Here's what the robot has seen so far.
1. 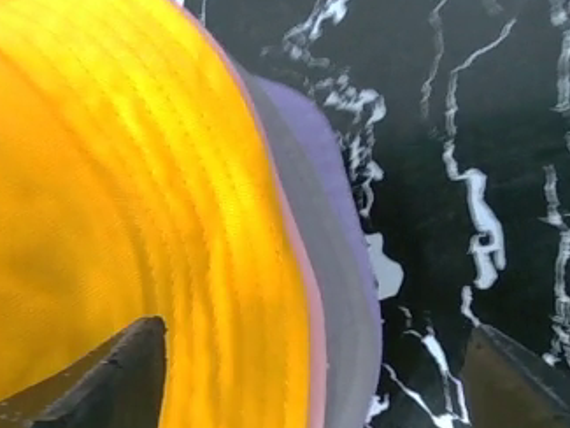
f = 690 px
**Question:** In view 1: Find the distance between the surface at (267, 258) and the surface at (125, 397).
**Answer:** 7.3 centimeters

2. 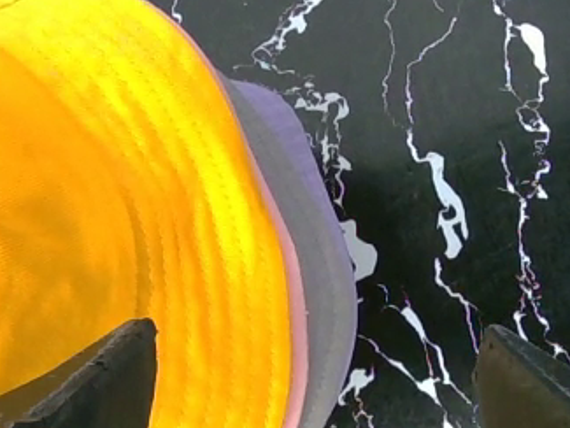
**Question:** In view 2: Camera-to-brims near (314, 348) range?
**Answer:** 23.1 centimeters

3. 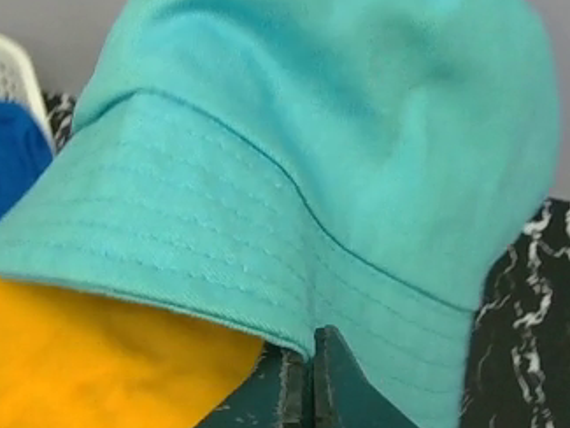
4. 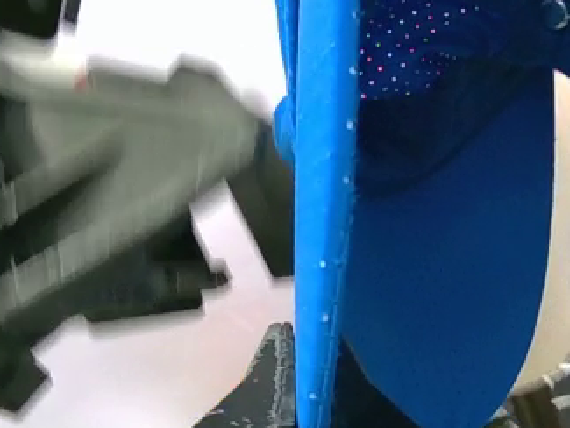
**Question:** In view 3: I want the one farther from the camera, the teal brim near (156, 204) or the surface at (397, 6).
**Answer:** the surface at (397, 6)

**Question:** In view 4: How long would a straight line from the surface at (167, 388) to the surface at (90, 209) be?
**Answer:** 66.1 centimeters

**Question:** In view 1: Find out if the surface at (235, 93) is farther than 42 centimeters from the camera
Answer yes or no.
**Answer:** no

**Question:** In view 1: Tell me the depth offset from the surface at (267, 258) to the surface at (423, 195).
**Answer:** 12.0 centimeters

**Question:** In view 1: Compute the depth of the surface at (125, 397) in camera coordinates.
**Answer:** 12.1 centimeters

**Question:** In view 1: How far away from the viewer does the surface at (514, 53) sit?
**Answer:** 30.0 centimeters

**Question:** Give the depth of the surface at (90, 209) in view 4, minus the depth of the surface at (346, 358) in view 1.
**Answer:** -5.5 centimeters

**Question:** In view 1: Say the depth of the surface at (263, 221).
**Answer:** 18.8 centimeters

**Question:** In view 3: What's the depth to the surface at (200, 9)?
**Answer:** 16.0 centimeters

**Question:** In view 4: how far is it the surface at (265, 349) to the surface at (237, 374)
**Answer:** 68.9 centimeters

